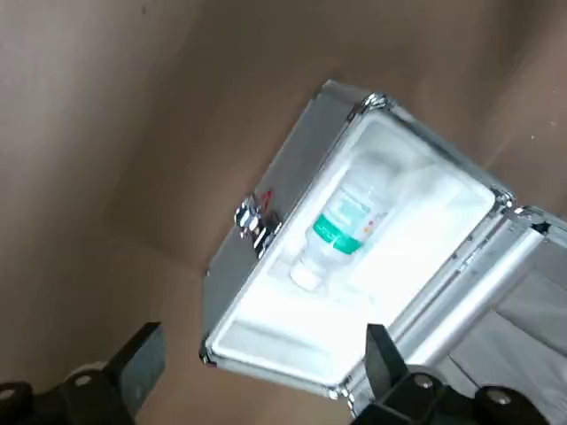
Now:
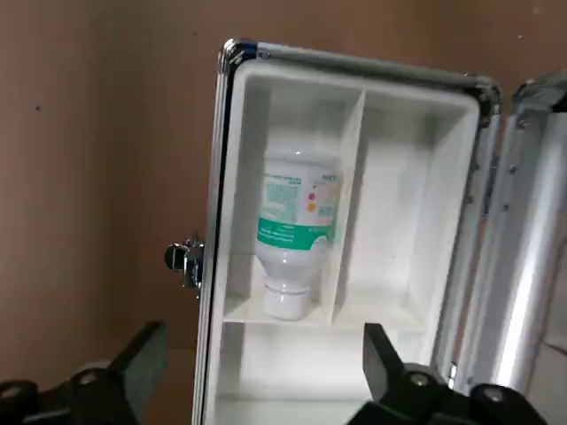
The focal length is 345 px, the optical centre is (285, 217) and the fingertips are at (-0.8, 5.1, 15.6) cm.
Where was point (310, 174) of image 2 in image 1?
[376, 208]
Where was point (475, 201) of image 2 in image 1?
[457, 259]
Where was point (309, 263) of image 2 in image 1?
[341, 261]
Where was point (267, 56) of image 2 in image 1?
[393, 113]
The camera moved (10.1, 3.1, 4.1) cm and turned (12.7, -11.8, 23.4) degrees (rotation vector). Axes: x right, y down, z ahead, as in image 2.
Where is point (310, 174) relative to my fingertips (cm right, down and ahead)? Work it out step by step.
Same point in image 1: (376, 208)
Lens distortion: small
With the camera's turn undone = (376, 208) rotated by (-12.7, 11.8, -23.4) degrees = (460, 231)
Disparity in x = 460 - 310 = 150 px
Pixels from centre = 460 - 285 = 175 px
Depth = (focal length * move right - pixels from centre * move ahead) / disparity = (345 * 10.1 - 175 * 4.1) / 150 = (3484.5 - 717.5) / 150 = 2767 / 150 = 18.4 cm
Right of the camera = (x - centre x) * depth / focal length = (310 - 285) * 18.4 / 345 = 1.3 cm
Down from the camera = (y - centre y) * depth / focal length = (174 - 217) * 18.4 / 345 = -2.3 cm
From the fingertips = (right, down, depth) - fingertips = (1.3, -2.3, 18.4) - (-0.8, 5.1, 15.6) = (2.1, -7.4, 2.8) cm
Between the fingers? no
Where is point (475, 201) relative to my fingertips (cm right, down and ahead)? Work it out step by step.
Same point in image 1: (457, 259)
Lens distortion: small
With the camera's turn undone = (457, 259) rotated by (-12.7, 11.8, -23.4) degrees = (584, 247)
Disparity in x = 584 - 475 = 109 px
Pixels from centre = 584 - 285 = 299 px
Depth = (focal length * move right - pixels from centre * move ahead) / disparity = (345 * 10.1 - 299 * 4.1) / 109 = (3484.5 - 1225.9) / 109 = 2258.6 / 109 = 20.7 cm
Right of the camera: about 11.6 cm
Down from the camera: about -1.0 cm
From the fingertips = (right, down, depth) - fingertips = (11.6, -1.0, 20.7) - (-0.8, 5.1, 15.6) = (12.4, -6.1, 5.1) cm
Between the fingers? no
